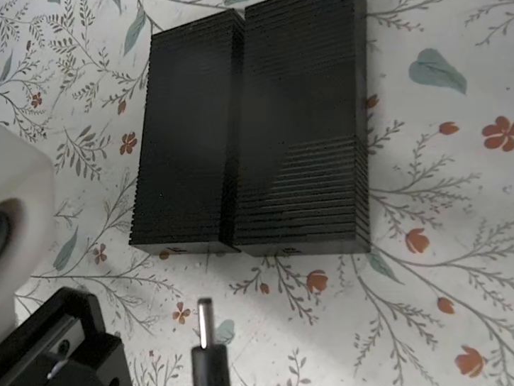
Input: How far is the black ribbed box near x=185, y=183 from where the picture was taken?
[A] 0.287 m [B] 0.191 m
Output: [A] 0.287 m
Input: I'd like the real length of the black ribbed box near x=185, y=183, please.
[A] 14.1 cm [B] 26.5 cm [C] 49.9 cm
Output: [A] 14.1 cm
